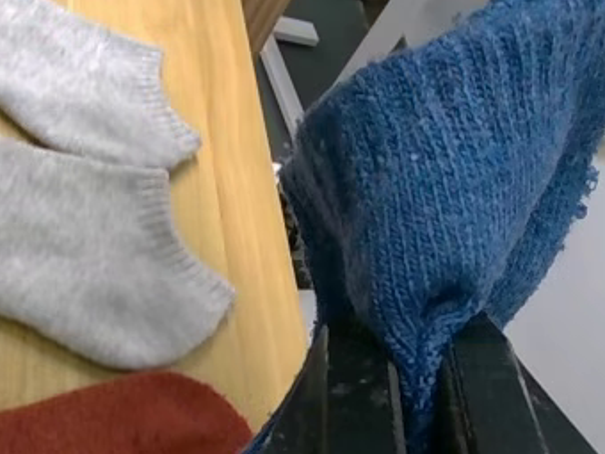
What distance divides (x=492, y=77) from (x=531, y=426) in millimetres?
42

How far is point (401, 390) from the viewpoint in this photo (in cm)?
7.2

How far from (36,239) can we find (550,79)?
0.709 ft

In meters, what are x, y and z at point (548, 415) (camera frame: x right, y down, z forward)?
(0.024, 0.019, 0.067)

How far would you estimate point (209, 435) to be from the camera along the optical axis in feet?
0.81

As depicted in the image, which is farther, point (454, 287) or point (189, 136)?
point (189, 136)

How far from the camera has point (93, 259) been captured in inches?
10.50

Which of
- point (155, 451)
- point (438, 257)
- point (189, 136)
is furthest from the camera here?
point (189, 136)

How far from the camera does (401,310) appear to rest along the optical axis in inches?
2.96

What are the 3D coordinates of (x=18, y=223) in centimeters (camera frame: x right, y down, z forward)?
(-10.3, -0.1, 26.1)

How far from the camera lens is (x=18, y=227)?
0.852 ft

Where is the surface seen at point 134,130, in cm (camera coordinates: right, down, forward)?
(-7.3, -4.2, 31.3)

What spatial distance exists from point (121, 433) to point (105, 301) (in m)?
0.05

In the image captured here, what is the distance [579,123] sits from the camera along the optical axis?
9.9cm

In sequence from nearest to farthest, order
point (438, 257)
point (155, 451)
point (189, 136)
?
1. point (438, 257)
2. point (155, 451)
3. point (189, 136)

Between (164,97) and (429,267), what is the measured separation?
0.28m

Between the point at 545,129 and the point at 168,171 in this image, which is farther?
the point at 168,171

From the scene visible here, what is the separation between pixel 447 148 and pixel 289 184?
27 mm

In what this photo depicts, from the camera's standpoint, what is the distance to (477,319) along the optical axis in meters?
0.08

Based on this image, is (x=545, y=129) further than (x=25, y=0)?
No

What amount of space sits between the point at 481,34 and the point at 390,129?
1.8cm

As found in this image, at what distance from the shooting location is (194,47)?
0.38m

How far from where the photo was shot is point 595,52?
94 mm
